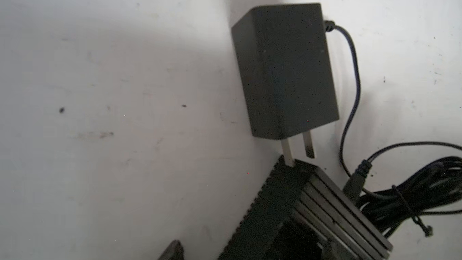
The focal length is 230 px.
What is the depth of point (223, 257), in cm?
10.2
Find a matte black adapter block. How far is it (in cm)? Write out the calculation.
Pixel: (280, 44)
Endpoints: (241, 77), (330, 63)
Apparent span = √((330 - 241)² + (77 - 63)²) = 90 px
Physical span ≈ 3.9 cm
Distance from the camera = focal length × physical span / apparent span = 230 × 3.9 / 90 = 10.0 cm
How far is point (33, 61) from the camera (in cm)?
7.6
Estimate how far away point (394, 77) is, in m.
0.16
